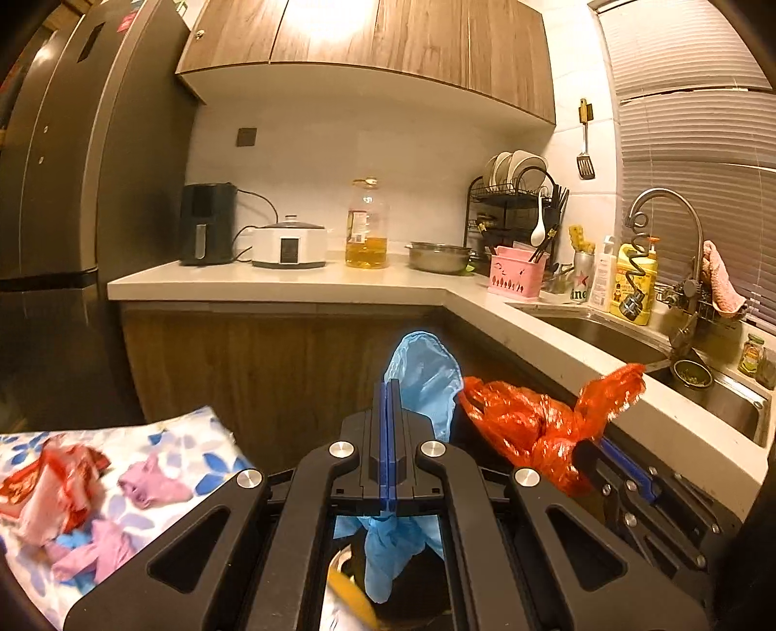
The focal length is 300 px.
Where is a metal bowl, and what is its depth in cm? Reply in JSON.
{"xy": [439, 255], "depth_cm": 113.7}
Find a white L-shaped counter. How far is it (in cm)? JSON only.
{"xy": [311, 284], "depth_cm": 72.9}
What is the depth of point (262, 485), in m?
0.062
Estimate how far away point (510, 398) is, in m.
0.193
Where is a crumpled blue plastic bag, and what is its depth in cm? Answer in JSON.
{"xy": [425, 379], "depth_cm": 15.8}
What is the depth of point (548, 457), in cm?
14.8
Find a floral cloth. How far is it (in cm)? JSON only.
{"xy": [194, 437], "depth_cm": 35.7}
